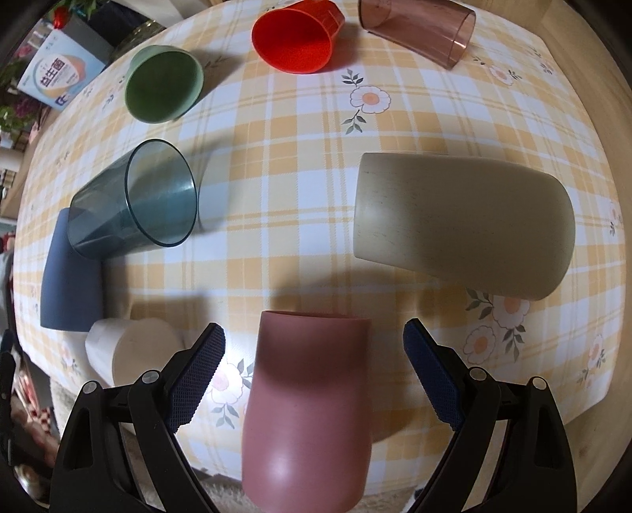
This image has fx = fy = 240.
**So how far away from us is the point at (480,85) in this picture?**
Maybe 13.9 centimetres.

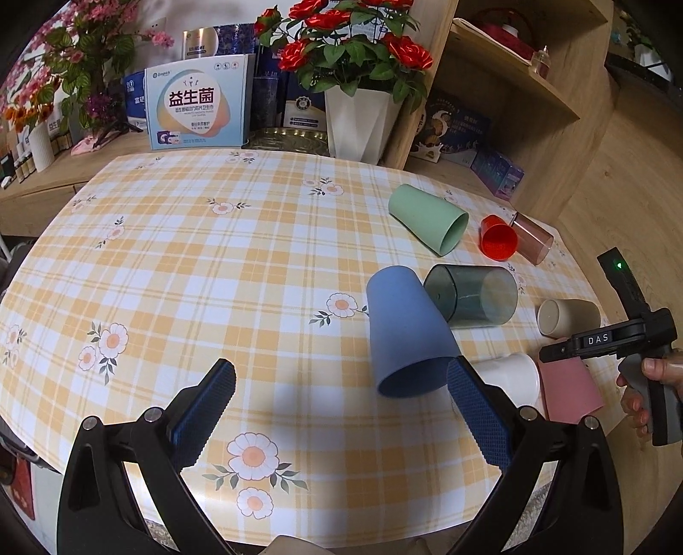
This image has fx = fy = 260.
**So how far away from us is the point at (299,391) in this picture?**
Maybe 20.2 centimetres.

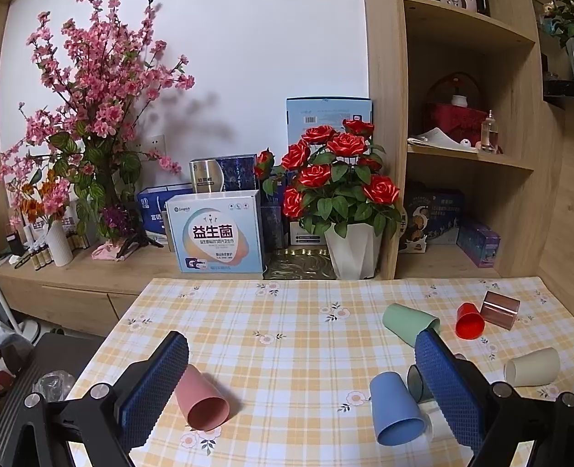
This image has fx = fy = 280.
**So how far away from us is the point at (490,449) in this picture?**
Maybe 4.0 centimetres.

